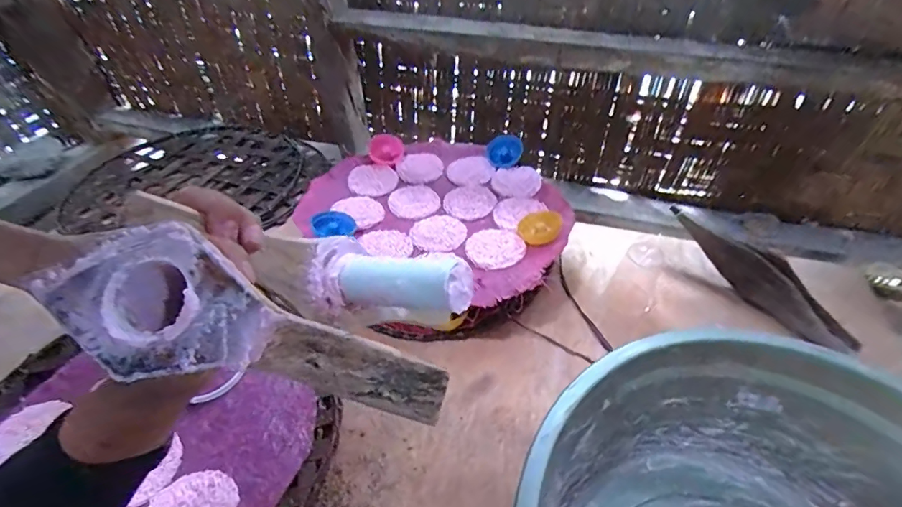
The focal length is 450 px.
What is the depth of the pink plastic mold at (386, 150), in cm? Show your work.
Opposite edges: (368, 150), (404, 150)
Actual size ~ 6.5 cm
Apparent size = 404 - 368 = 36 px
Depth = focal length * actual size / apparent size = 450 * 6.5 / 36 = 81.2 cm
